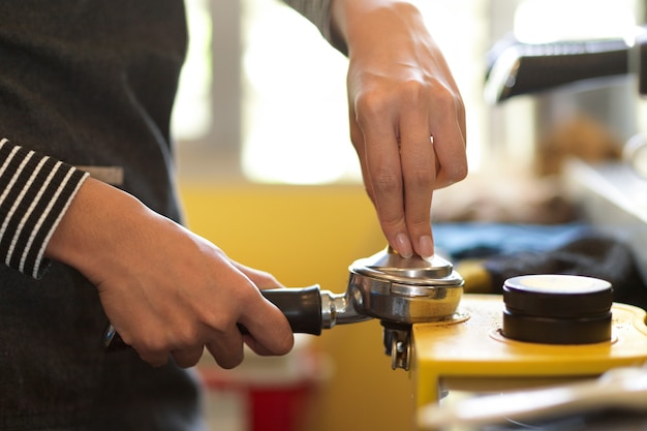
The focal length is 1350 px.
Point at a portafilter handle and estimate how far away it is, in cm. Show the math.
Pixel: (294, 307)
Opposite edges: (103, 336), (370, 317)
Size in the image = √((370 - 103)² + (336 - 317)²) = 268 px
Real size ≈ 15.5 cm
Distance from the camera = focal length × real size / size in the image = 1350 × 15.5 / 268 = 78.1 cm
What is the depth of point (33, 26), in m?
0.861
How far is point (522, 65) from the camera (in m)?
0.980
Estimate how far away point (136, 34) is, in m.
0.919
